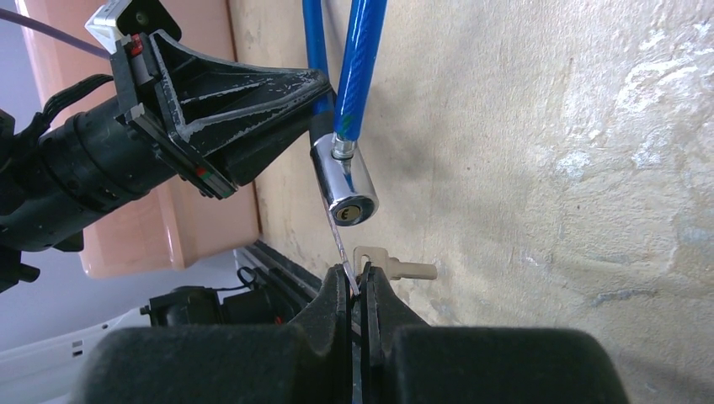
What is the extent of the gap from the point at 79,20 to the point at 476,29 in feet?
1.466

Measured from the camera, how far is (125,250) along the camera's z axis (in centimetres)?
43.5

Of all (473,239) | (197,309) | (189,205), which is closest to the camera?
(473,239)

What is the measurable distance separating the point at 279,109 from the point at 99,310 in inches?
25.93

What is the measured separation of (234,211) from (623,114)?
1.522 feet

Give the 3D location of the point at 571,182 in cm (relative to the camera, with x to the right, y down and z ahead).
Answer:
(6.9, -0.8, 12.1)

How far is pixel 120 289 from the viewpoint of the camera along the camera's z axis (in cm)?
66.0

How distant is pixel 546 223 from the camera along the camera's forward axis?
13.2 cm

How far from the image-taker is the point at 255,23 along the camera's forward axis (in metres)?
0.388

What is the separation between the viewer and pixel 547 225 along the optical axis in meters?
0.132

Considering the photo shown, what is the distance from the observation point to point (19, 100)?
563 mm

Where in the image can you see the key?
[341, 252]

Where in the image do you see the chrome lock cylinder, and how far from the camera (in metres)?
(346,184), 0.164 metres

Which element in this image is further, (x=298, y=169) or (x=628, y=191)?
(x=298, y=169)

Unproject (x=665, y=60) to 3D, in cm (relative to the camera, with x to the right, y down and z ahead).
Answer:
(7.9, -3.8, 9.4)

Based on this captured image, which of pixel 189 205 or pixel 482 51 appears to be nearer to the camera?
pixel 482 51

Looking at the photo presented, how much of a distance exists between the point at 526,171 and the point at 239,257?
0.651 metres

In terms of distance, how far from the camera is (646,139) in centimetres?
10.1

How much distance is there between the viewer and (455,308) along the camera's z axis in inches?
7.30
